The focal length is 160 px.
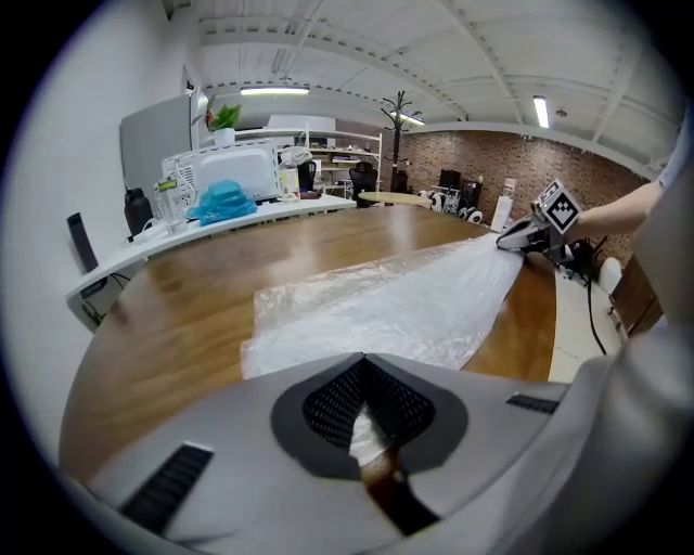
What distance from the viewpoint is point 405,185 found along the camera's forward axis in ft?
15.058

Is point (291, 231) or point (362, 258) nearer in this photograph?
point (362, 258)

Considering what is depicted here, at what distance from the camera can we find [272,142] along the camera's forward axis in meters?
0.488

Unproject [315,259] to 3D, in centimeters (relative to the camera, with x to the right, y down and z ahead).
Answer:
(-7.1, -2.0, 25.7)

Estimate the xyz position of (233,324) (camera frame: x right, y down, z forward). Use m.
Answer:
(-0.129, 0.055, 0.140)

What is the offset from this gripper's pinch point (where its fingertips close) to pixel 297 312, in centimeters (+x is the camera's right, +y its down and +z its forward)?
(-7.1, -1.1, 4.9)

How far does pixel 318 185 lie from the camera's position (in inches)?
95.34

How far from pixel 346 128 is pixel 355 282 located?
16.655ft

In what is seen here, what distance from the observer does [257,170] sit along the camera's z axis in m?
0.492

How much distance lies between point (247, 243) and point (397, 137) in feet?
5.523

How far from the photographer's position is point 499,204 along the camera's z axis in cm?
287.1

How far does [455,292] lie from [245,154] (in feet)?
2.431

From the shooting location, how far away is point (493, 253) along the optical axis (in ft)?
0.957

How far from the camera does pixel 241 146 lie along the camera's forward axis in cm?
43.0

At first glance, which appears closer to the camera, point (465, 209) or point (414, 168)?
point (465, 209)

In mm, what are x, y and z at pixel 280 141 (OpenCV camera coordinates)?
(-1887, -3142, 3076)

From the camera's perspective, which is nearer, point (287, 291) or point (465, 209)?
point (287, 291)

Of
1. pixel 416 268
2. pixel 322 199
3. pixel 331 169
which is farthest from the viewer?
pixel 331 169

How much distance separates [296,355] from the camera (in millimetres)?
119

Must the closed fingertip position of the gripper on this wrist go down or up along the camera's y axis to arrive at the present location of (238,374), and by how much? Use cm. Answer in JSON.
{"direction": "down", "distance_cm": 2.8}

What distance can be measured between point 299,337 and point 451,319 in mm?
150

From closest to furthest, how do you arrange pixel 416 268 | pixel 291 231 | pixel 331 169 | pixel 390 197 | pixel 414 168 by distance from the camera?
1. pixel 416 268
2. pixel 291 231
3. pixel 390 197
4. pixel 331 169
5. pixel 414 168

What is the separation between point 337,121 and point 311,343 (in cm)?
519.5

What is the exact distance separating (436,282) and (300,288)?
17.5 cm

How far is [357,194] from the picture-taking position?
2.621 m

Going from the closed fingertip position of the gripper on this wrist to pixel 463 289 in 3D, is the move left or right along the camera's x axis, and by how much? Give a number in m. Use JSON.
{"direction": "right", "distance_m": 0.129}

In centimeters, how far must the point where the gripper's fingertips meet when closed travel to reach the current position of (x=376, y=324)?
4.0
